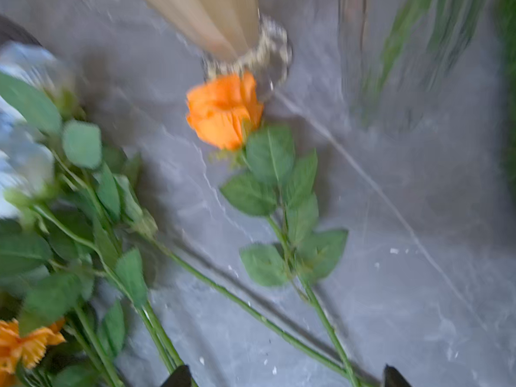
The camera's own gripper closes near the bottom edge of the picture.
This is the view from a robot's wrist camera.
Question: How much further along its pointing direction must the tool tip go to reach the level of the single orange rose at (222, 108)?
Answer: The single orange rose at (222, 108): 0.191 metres.

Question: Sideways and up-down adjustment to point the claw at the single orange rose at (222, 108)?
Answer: You'd go 0.050 metres to the left and 0.053 metres up.

